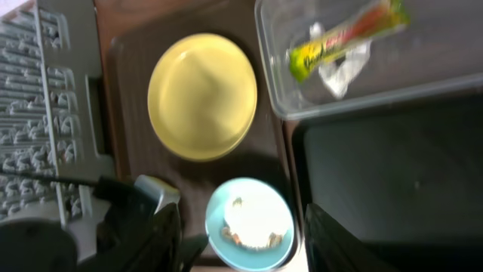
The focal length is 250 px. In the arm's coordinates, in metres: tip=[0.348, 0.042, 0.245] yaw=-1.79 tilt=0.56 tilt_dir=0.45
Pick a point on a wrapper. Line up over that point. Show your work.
Wrapper: at (347, 34)
Going straight down, the gripper lands at: (307, 162)
Error right in the image ≈ 0.046 m
Error up in the image ≈ 0.144 m
Image right, in the arm's axes = (cos(yaw), sin(yaw)) = (cos(-1.79), sin(-1.79)) = (-0.217, -0.976)
Image up, in the arm's axes = (-sin(yaw), cos(yaw)) = (0.976, -0.217)
Move = error right · image right + error up · image up = 0.046 · (-0.217, -0.976) + 0.144 · (0.976, -0.217) = (0.131, -0.076) m
Target = tip + move = (0.348, 0.042) + (0.131, -0.076) = (0.479, -0.034) m
Length of the move = √(0.131² + (-0.076)²) = 0.151 m
Already lined up (within 0.02 m)? 0.151 ≥ 0.02, so no
